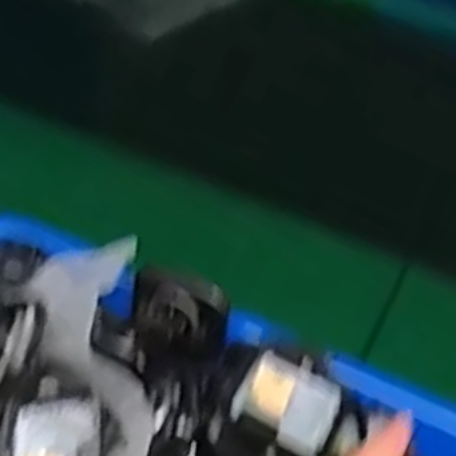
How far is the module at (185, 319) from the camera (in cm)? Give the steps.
Opposite edges: (130, 312), (229, 312)
Physical span: about 4.2 cm
Apparent span = 229 - 130 = 99 px
Focal length: about 970 px
Distance = focal length * physical span / apparent span = 970 * 4.2 / 99 = 41.2 cm
